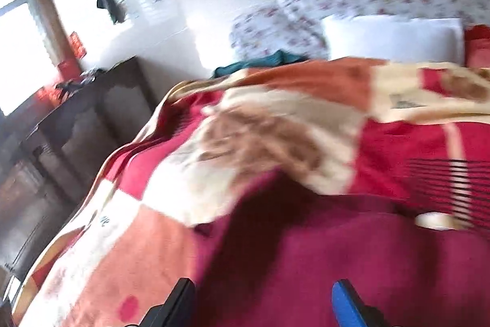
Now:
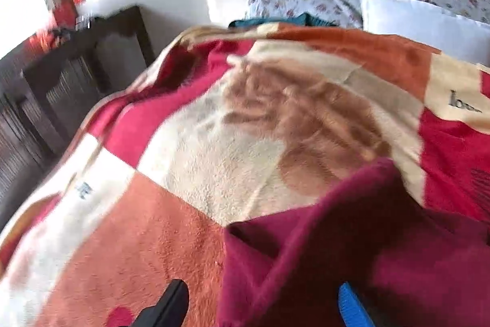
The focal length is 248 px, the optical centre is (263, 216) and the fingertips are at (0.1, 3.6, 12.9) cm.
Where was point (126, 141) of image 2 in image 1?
[133, 181]
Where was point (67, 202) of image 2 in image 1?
[91, 231]
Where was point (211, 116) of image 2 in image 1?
[191, 156]
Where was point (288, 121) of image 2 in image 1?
[243, 152]
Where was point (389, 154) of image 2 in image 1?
[321, 163]
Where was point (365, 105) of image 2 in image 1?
[305, 128]
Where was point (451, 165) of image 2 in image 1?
[387, 160]
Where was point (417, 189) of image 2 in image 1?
[337, 185]
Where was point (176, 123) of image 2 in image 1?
[167, 164]
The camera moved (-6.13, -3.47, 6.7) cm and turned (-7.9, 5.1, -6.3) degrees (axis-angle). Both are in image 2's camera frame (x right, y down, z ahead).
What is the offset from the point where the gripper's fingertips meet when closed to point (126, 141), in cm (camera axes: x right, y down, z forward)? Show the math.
In image 1: (133, 181)
Lens distortion: too large to triangulate
Estimated depth ≈ 25.3 cm
Right of the camera ≈ -16.3 cm
Down from the camera ≈ -9.0 cm
From the fingertips = (right, down, depth) - fingertips = (-16.3, -9.0, 25.3) - (0.1, 3.6, 12.9) = (-16.4, -12.6, 12.4) cm
Would closing now pinch that exact spot? no
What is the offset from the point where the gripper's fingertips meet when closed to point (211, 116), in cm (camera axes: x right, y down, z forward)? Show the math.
In image 1: (191, 156)
Lens distortion: small
Corrected for the turn = (191, 156) rotated by (7.9, -5.1, 6.3) degrees = (172, 106)
Shift in x = 172 - 211 = -39 px
Pixels from centre = 172 - 263 = -91 px
Depth = (focal length · move right - pixels from centre · move ahead) / shift = (248 · (-6.13) - (-91) · 6.7) / (-39) = (-1520.24 - (-609.7)) / (-39) = -910.54 / (-39) = 23.3 cm
Right of the camera ≈ -5.2 cm
Down from the camera ≈ -10.2 cm
From the fingertips = (right, down, depth) - fingertips = (-5.2, -10.2, 23.3) - (0.1, 3.6, 12.9) = (-5.3, -13.8, 10.4) cm
Would closing now pinch that exact spot? no
